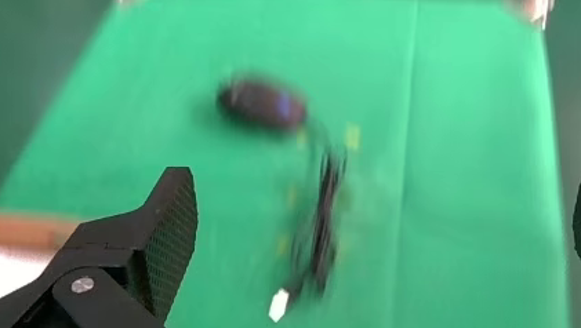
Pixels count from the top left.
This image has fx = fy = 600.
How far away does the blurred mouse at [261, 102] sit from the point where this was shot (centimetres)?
Maybe 62.7 centimetres.
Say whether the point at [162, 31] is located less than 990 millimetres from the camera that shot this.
yes
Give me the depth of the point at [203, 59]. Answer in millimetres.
Approximately 715 millimetres.
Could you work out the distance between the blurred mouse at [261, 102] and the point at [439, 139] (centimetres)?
Around 18.8 centimetres, point to point.
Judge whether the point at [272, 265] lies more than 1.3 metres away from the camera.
no
